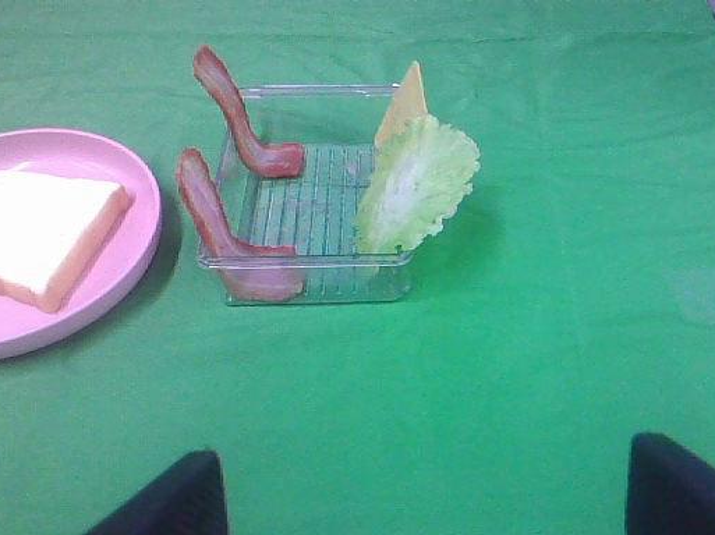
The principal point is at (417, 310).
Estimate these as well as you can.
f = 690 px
In the camera frame (x forward, y left, z up), what are the coordinates of the slice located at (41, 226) if the origin is placed at the point where the gripper's fingertips meet? Use centimetres.
(33.4, 24.3, 8.4)
Please provide the x, y, z coordinates, in centimetres, of the lettuce in a frame centered at the closed fingertips of the gripper and aligned with the camera (x forward, y left, z up).
(33.2, -0.7, 12.5)
